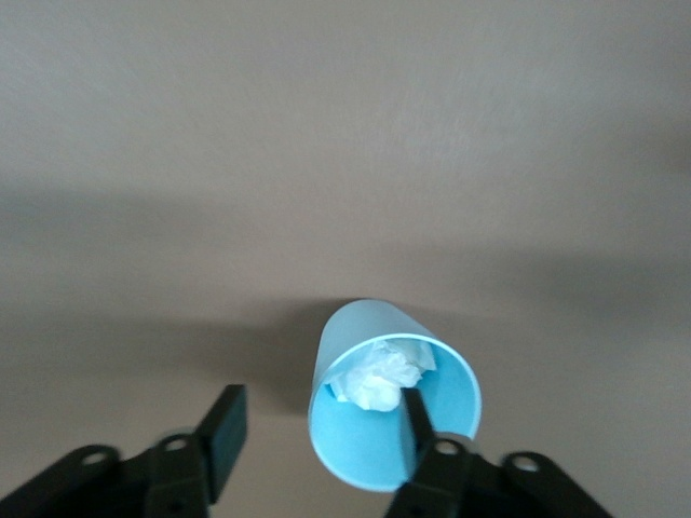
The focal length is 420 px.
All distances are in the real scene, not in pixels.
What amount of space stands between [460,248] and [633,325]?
0.435ft

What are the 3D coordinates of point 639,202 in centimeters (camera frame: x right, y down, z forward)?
(17.8, -3.8, 25.4)

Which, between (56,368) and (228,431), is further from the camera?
(56,368)

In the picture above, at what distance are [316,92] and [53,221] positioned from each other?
6.13 inches

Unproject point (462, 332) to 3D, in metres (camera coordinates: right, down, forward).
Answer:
(0.071, 0.043, 0.260)

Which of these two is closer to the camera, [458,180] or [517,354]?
[458,180]

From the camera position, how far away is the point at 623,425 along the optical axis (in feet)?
0.947

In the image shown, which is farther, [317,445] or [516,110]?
[516,110]

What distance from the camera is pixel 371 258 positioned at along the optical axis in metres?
0.244

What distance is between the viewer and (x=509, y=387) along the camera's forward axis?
27.2 centimetres

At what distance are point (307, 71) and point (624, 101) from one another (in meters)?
0.183

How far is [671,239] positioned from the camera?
0.860ft

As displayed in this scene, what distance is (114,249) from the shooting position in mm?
227

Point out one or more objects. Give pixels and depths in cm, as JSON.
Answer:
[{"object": "upright cup", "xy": [391, 394], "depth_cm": 21.4}]

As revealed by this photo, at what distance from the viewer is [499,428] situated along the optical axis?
0.913ft

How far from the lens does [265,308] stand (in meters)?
0.244

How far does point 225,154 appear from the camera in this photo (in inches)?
8.77

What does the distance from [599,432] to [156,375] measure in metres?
0.295
